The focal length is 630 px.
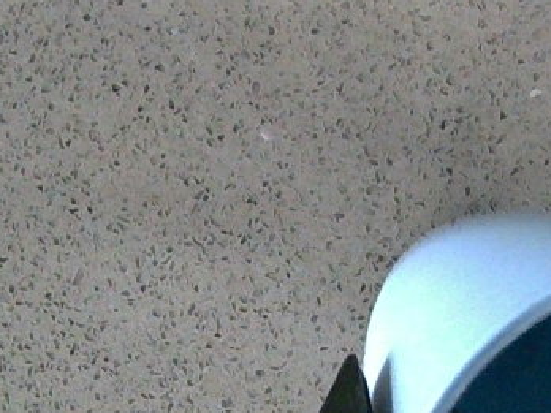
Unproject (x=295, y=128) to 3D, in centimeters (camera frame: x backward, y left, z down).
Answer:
(-20.7, -0.7, -2.5)

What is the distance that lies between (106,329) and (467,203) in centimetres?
12.3

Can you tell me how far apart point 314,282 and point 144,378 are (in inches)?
2.47

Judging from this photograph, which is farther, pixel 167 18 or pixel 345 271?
pixel 167 18

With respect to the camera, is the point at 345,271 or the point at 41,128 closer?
the point at 345,271

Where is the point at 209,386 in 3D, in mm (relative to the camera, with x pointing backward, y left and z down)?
(-198, 21, 57)

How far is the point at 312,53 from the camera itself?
0.691 feet

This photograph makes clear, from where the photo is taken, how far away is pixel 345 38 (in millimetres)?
209

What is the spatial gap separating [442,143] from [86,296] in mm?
126

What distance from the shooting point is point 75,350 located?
0.684ft

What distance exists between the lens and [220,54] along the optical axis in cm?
21.7

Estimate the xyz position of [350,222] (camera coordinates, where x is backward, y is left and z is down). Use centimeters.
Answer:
(-19.8, -2.4, 0.5)

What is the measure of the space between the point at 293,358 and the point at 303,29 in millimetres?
107

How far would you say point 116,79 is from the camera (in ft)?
0.73

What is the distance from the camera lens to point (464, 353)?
0.226 ft

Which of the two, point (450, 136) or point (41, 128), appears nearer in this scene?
point (450, 136)

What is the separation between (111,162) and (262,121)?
53 millimetres

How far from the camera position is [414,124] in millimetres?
200

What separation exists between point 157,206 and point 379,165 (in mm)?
74

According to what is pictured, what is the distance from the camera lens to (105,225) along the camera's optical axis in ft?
0.70

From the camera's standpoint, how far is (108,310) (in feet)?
0.68
